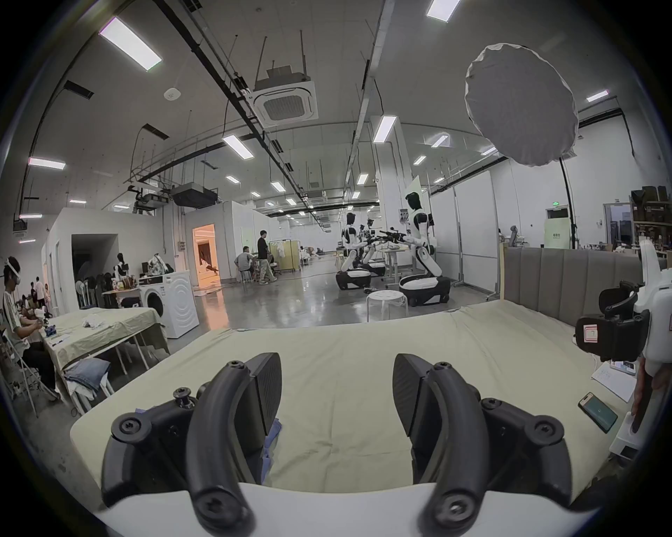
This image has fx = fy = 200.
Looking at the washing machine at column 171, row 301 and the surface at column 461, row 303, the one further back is the surface at column 461, row 303.
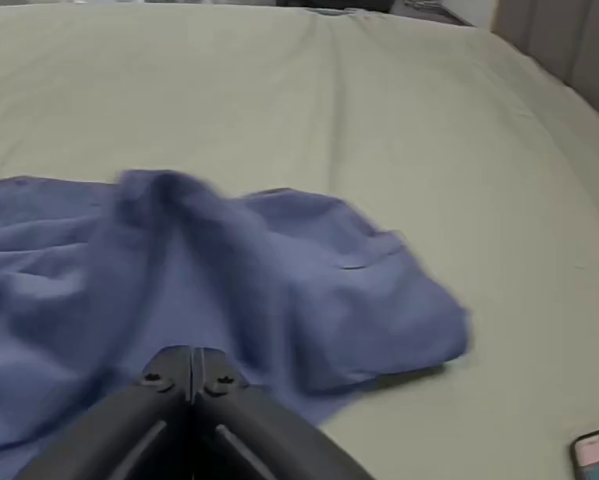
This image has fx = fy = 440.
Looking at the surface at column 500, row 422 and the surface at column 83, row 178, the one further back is the surface at column 83, row 178.
